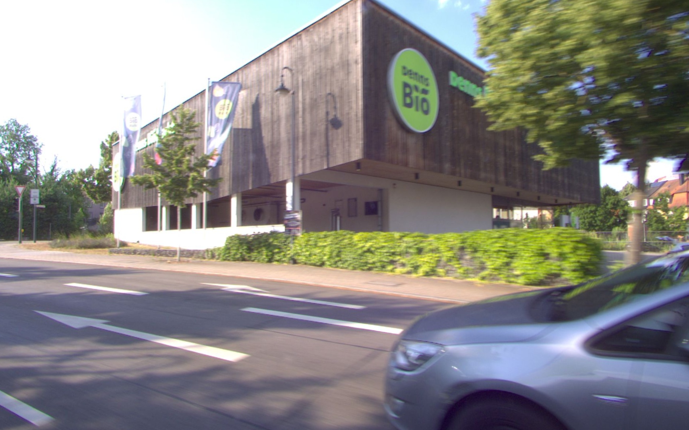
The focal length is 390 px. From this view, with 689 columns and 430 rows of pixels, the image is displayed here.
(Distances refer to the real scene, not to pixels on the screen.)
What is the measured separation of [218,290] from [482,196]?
75.6ft

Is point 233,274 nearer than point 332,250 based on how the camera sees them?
Yes

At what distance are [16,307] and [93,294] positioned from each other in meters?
1.37

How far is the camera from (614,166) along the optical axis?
8.92m

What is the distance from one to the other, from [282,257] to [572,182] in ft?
81.9

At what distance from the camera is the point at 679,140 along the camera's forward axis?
6864 mm

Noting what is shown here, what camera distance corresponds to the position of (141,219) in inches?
1138

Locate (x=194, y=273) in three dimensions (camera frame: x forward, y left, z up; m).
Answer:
(11.65, 4.52, -1.71)

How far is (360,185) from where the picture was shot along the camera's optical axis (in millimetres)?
18730

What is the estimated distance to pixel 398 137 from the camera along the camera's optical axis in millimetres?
14321

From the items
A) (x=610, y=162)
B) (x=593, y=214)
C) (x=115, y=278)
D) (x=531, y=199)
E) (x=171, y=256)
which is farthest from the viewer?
(x=593, y=214)

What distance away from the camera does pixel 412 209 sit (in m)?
21.7

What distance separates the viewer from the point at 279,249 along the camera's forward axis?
14.1 metres

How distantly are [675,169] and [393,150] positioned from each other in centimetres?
839

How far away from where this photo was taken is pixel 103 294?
8315 millimetres

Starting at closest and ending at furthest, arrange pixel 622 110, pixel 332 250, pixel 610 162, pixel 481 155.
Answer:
1. pixel 622 110
2. pixel 610 162
3. pixel 332 250
4. pixel 481 155

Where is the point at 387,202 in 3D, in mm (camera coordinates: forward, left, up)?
(20366, -2222, 610)

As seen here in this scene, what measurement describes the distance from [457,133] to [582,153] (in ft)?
31.6

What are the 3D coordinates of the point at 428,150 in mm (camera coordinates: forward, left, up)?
(15722, -3359, 2507)

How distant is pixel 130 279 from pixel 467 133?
14.8 meters

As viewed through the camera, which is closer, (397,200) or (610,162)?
(610,162)

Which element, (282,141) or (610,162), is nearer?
(610,162)

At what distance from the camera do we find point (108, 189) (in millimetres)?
34438
